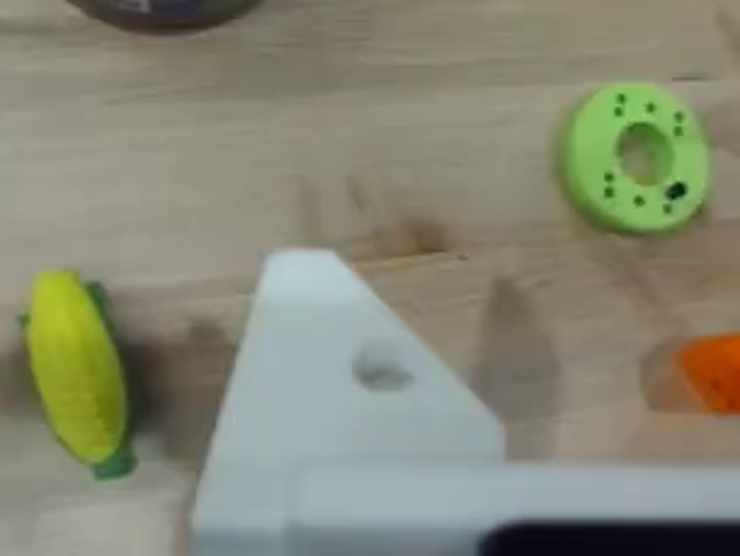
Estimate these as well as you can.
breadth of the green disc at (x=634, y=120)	8.9cm.
